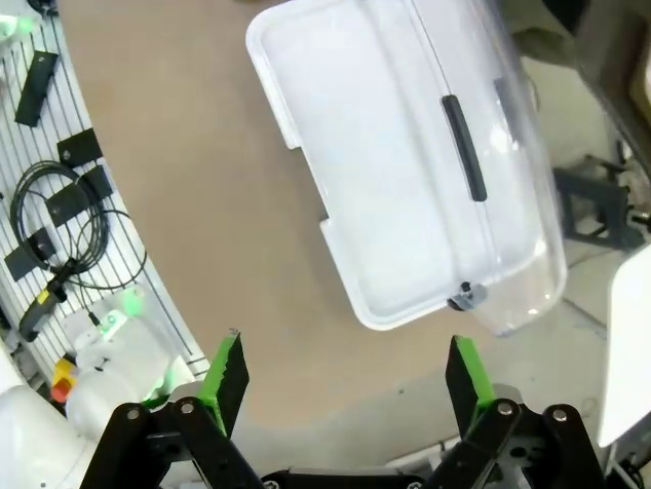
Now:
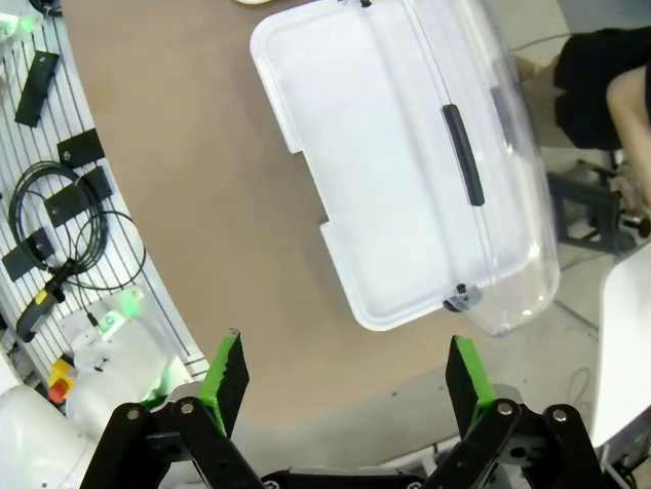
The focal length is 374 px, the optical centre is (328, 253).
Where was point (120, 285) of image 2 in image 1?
[122, 284]
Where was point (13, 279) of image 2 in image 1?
[16, 279]
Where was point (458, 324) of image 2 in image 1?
[462, 323]
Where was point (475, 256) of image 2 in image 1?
[479, 253]
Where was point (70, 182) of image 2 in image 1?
[70, 181]
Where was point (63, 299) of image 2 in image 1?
[65, 298]
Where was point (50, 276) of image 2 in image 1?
[52, 276]
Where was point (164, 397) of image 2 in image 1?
[167, 396]
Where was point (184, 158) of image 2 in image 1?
[181, 156]
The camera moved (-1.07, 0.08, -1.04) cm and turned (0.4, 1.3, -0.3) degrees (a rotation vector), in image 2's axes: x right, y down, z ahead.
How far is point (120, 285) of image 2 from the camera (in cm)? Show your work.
Same point in image 1: (122, 284)
Lens distortion: too large to triangulate
Depth by eye ≈ 64.3 cm
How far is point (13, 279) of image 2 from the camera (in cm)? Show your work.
Same point in image 1: (16, 279)
Lens distortion: too large to triangulate
Depth by eye ≈ 59.3 cm
